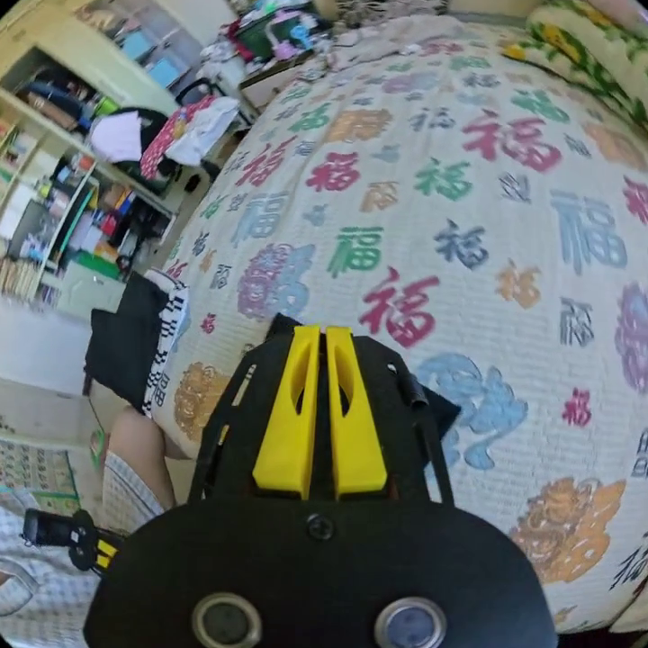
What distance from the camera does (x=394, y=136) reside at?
52.4cm

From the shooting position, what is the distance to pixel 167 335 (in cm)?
63.2

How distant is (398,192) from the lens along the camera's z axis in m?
0.464

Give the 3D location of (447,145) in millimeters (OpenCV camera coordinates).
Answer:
(278, -401, 446)

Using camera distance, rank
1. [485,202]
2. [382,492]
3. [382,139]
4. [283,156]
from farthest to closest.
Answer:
[283,156] > [382,139] > [485,202] > [382,492]

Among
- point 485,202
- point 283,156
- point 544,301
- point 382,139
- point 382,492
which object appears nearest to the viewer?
point 382,492

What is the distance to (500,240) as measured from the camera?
34.7 centimetres

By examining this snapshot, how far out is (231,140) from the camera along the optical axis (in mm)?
1846

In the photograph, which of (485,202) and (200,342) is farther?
(200,342)

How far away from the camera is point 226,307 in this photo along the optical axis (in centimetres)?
58.2

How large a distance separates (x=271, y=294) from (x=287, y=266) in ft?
0.227

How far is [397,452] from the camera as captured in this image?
64mm

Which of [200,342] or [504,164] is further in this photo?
[200,342]

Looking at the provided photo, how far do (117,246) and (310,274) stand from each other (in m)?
2.771

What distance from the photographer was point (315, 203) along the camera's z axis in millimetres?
556

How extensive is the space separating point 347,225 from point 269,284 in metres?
0.208

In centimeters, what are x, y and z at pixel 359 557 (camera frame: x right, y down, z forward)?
(0.7, 4.7, 3.8)

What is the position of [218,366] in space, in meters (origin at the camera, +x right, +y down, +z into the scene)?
(-0.240, 0.096, 0.539)

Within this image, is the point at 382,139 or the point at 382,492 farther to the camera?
the point at 382,139

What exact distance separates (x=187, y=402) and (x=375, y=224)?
0.589 meters

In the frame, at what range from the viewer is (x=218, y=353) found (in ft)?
1.803

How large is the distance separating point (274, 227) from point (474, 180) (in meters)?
0.460

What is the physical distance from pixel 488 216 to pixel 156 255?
2.641 meters
